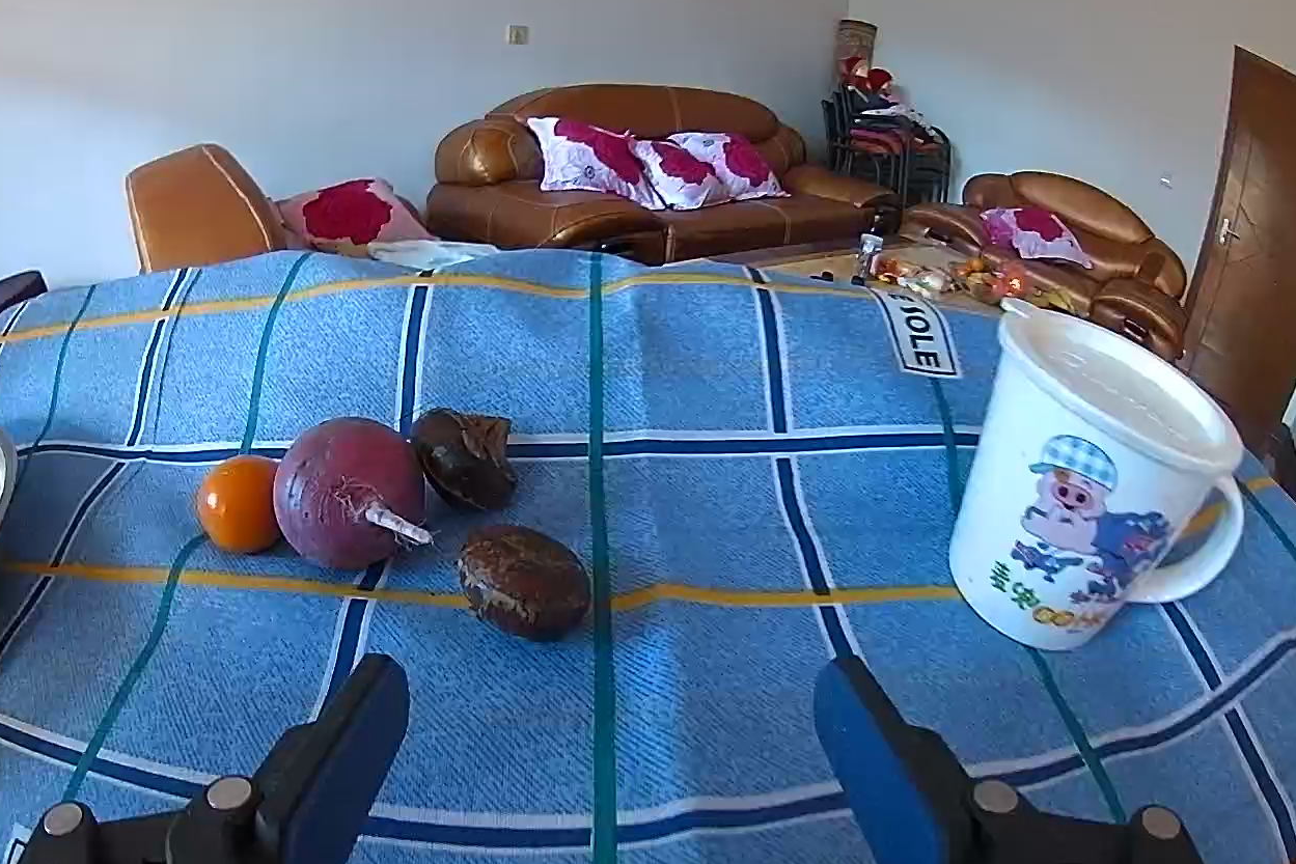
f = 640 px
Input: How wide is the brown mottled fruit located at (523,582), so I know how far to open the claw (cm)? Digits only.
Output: 4.0
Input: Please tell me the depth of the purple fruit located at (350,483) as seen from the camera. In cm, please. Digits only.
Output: 18.7
